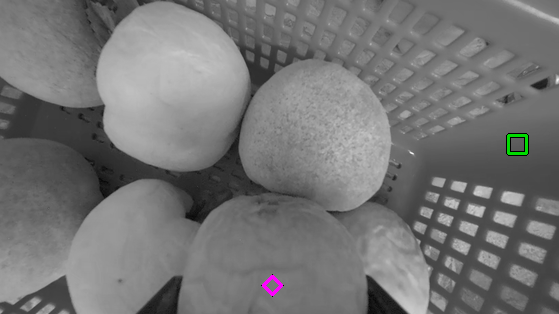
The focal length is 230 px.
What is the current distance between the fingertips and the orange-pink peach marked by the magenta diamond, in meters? Roughly 0.034 m.
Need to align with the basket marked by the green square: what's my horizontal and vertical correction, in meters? Right: 0.121 m, up: 0.043 m.
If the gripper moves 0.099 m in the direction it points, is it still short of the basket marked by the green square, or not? No.
